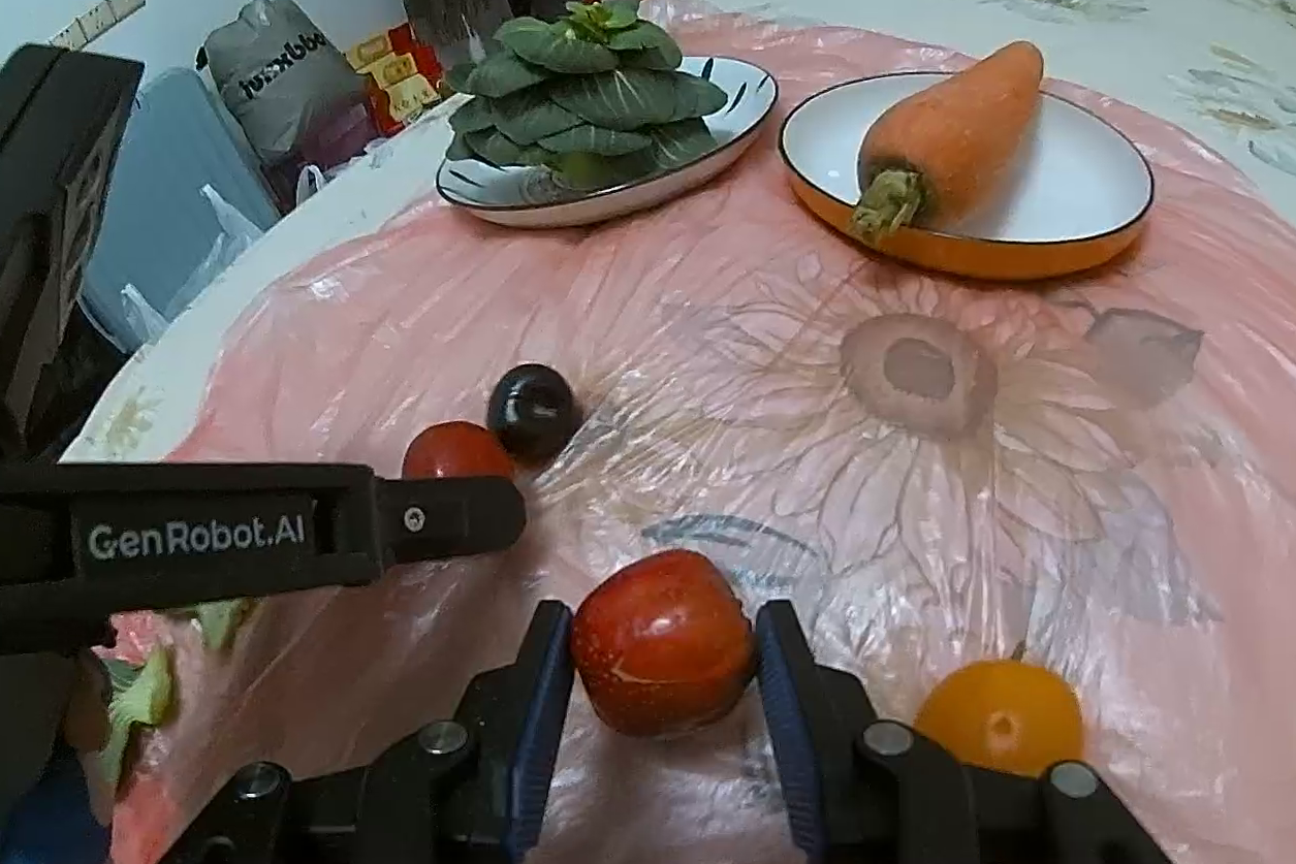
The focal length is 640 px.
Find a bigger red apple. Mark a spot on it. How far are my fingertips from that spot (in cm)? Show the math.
Where the fingertips would meet: pixel (669, 626), depth ~ 12.9 cm
Bigger red apple: pixel (662, 656), depth ~ 10.2 cm
Ahead = object depth - fingertip depth = 10.2 - 12.9 = -2.7 cm
Right of the fingertips ~ -0.1 cm
Down from the fingertips ~ -0.3 cm
Straight-line distance = sqrt(ahead**2 + right**2 + down**2) = sqrt((-2.7)**2 + (-0.1)**2 + (-0.3)**2) = 2.7 cm
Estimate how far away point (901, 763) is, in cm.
7.0
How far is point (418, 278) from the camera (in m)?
0.274
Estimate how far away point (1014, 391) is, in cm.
16.6
